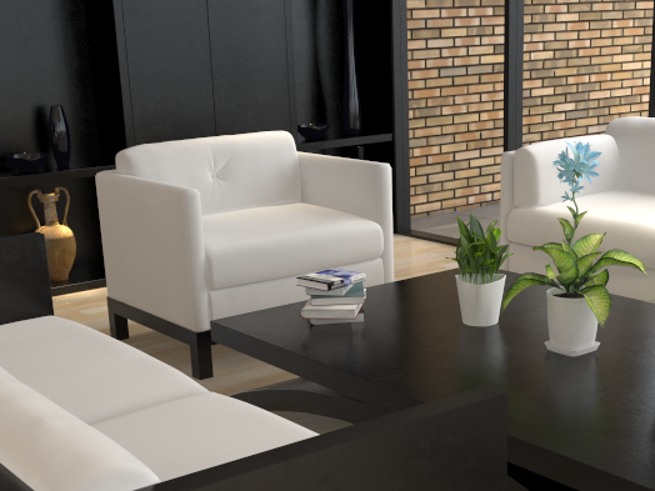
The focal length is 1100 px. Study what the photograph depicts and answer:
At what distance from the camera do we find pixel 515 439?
266 cm

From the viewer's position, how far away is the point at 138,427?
2.39 metres

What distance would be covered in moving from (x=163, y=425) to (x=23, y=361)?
69 centimetres

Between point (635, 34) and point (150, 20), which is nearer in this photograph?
point (635, 34)

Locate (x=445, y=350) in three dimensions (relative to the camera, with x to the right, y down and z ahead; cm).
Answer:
(36, 32, 339)

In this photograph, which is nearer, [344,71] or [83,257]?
[83,257]

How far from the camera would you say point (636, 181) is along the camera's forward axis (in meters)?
5.07

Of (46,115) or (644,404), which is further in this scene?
(46,115)

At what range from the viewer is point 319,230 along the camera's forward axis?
179 inches

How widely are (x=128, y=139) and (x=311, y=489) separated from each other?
15.0ft

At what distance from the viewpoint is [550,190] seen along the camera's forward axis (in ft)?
16.0

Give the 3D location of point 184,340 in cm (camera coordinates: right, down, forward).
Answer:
(-57, 38, 437)

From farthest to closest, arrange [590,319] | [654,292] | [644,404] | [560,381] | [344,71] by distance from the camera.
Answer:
[344,71], [654,292], [590,319], [560,381], [644,404]

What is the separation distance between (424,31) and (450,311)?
3.23 m

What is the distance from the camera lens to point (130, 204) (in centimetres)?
456

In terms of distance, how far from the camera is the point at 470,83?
6434 mm

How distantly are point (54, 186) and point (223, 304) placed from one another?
7.05 ft

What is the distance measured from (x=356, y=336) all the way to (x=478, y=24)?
3228 mm

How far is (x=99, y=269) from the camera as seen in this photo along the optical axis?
6.20 m

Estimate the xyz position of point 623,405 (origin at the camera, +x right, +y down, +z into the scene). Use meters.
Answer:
(0.77, 0.42, 2.84)

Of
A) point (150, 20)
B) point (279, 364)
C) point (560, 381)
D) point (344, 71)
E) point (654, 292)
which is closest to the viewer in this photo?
point (560, 381)

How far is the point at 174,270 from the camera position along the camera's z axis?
14.2 ft

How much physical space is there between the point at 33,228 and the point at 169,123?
0.93 meters
